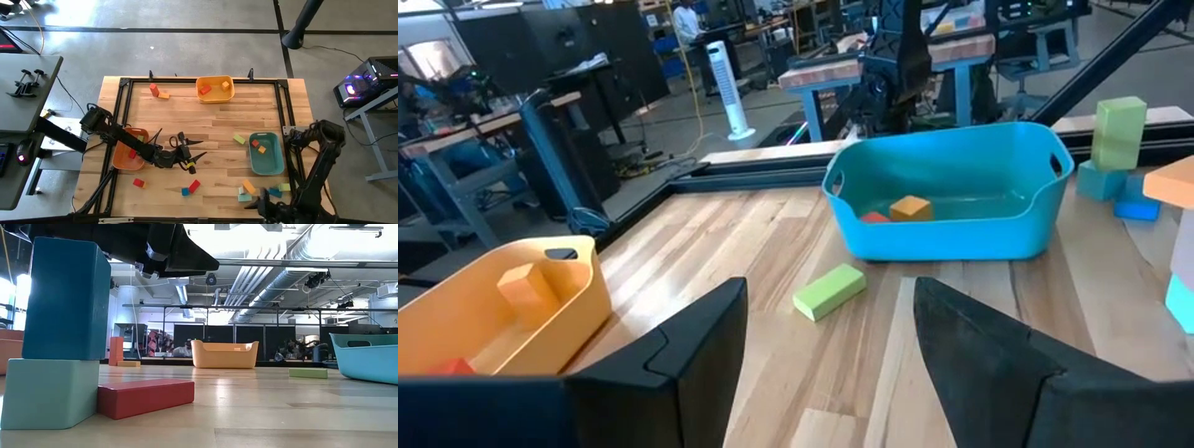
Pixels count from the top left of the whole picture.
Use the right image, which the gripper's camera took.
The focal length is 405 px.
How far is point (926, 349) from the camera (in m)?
0.098
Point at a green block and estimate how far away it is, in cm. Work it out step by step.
Pixel: (832, 291)
Endpoints: (800, 311), (858, 270)
Span in pixels = sqrt((858 - 800)^2 + (311 - 270)^2) = 71 px
Physical span: about 6.5 cm
Distance = focal length * physical span / span in pixels = 405 * 6.5 / 71 = 37.1 cm
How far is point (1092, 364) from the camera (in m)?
0.063
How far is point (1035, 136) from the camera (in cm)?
38.8
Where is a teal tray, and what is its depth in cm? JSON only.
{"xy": [944, 187], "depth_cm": 45.4}
